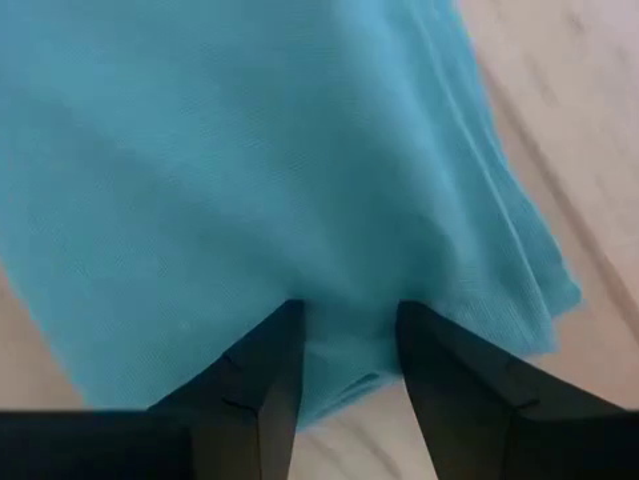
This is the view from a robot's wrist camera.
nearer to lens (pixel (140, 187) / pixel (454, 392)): pixel (454, 392)
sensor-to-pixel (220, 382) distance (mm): 64
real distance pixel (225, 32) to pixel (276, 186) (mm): 38
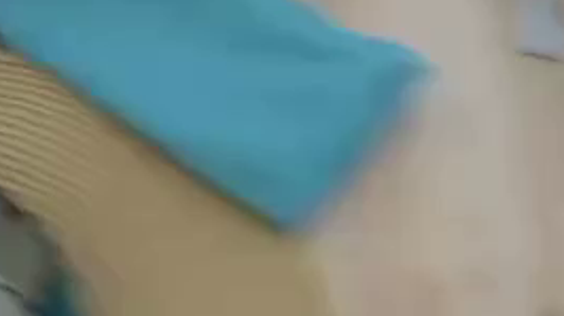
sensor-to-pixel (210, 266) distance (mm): 287
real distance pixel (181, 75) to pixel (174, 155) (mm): 49
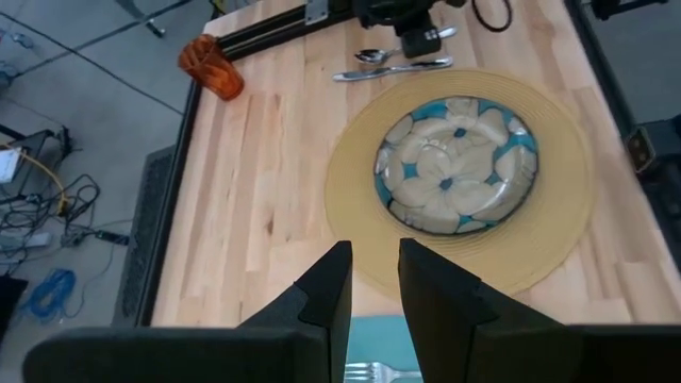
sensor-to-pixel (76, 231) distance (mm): 2120
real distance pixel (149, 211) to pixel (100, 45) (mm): 3052
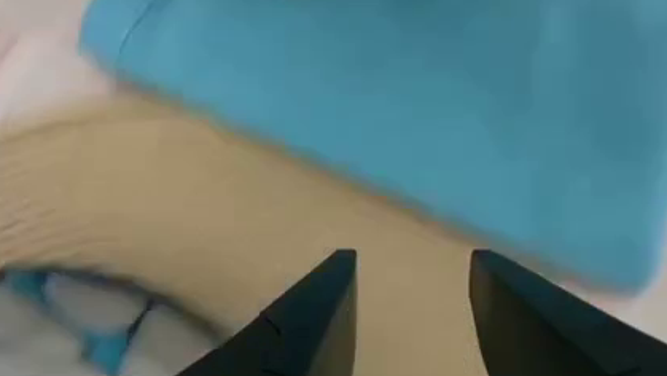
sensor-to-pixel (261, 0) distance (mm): 218
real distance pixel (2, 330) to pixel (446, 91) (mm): 180
